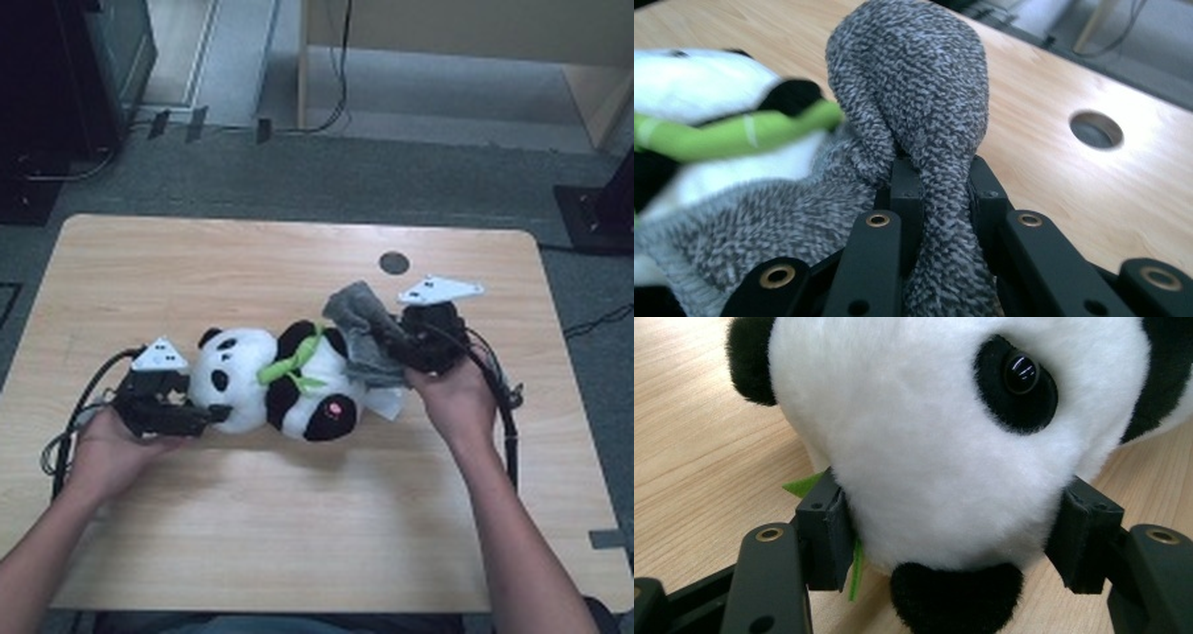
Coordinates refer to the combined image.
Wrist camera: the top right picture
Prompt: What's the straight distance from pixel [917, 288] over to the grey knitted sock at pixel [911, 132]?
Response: It comes to 4.6 cm.

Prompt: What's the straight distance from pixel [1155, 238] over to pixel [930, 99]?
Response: It comes to 23.3 cm.

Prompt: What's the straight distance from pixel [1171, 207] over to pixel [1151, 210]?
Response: It comes to 1.8 cm.

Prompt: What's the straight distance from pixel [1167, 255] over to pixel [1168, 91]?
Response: It comes to 144.5 cm.

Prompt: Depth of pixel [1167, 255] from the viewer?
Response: 20.9 cm from the camera.

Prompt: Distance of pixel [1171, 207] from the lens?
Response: Roughly 23.2 cm.

